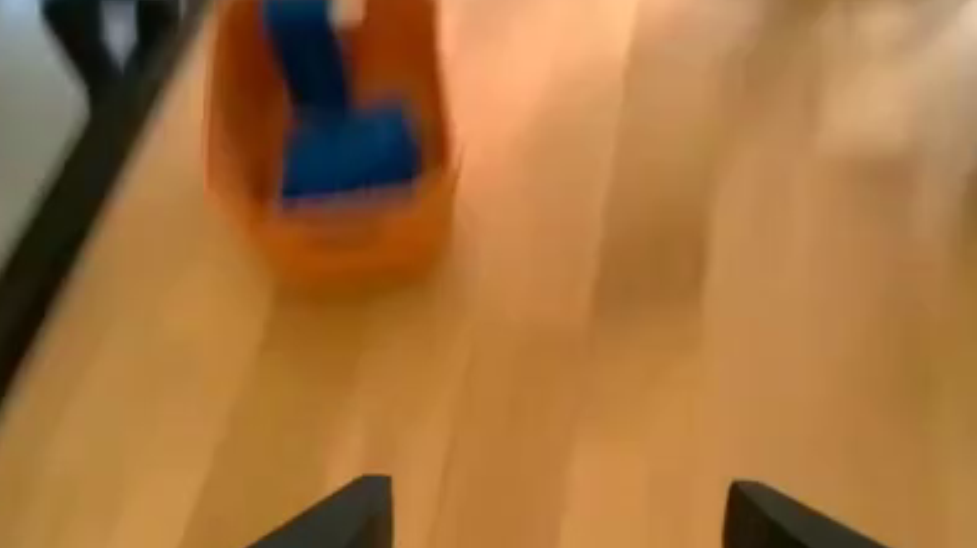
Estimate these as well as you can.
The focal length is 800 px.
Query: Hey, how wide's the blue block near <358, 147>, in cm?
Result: 6.1 cm
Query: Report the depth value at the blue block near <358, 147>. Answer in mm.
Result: 376 mm
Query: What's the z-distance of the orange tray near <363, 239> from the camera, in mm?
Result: 328 mm
